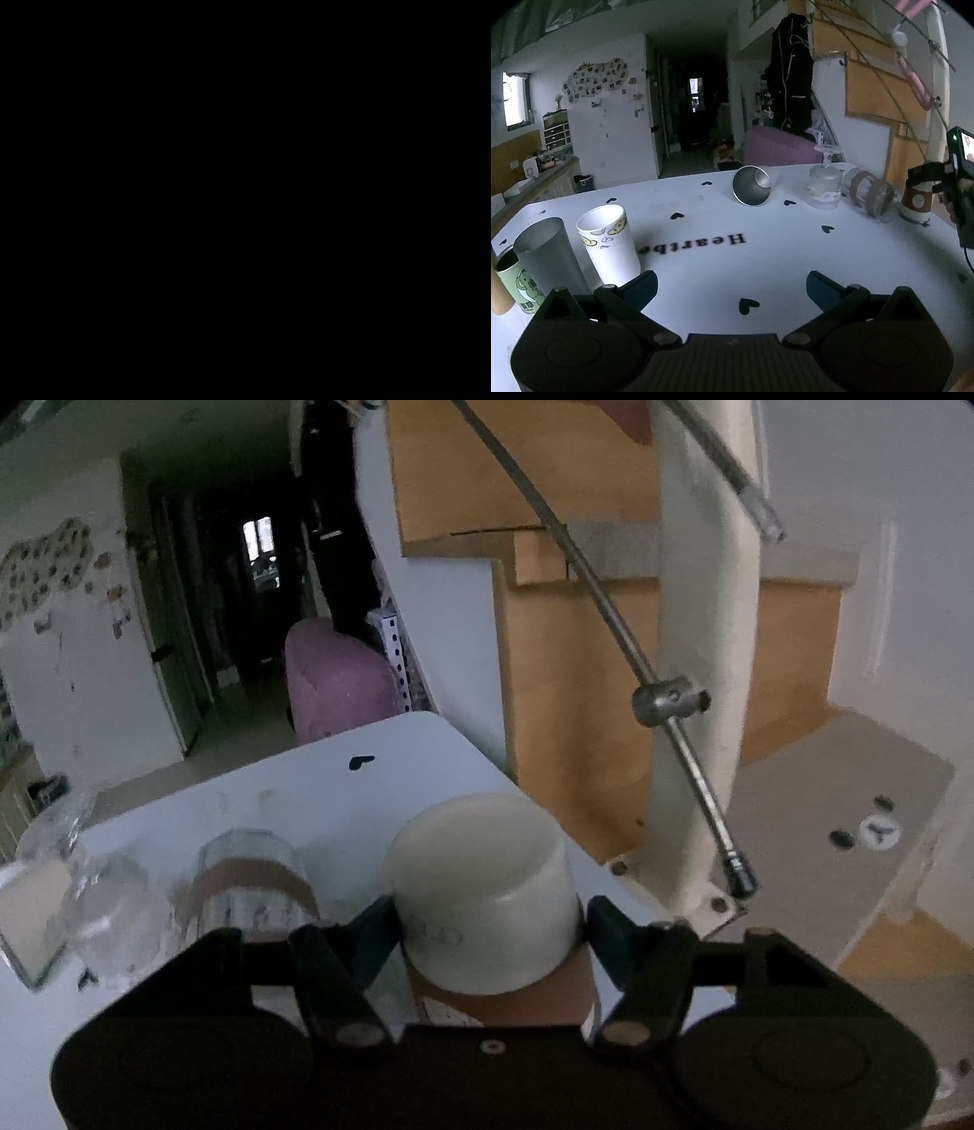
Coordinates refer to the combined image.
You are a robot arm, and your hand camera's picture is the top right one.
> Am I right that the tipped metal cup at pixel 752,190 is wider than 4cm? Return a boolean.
True
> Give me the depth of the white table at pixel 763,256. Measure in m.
0.320m.
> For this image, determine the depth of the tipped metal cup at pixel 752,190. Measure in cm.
47.2cm.
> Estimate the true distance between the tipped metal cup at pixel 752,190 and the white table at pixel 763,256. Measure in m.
0.191m.
